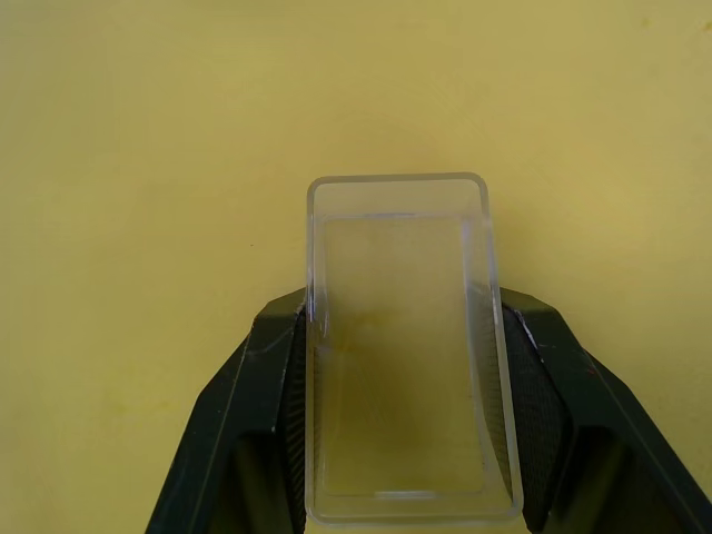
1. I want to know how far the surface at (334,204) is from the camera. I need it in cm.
approx. 9.8 centimeters
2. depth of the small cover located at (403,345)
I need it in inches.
approx. 3.7 inches
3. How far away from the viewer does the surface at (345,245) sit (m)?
approx. 0.097 meters
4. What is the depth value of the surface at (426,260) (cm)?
approx. 9.8 centimeters
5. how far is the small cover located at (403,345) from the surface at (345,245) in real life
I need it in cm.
approx. 2.5 centimeters
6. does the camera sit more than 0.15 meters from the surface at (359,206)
no
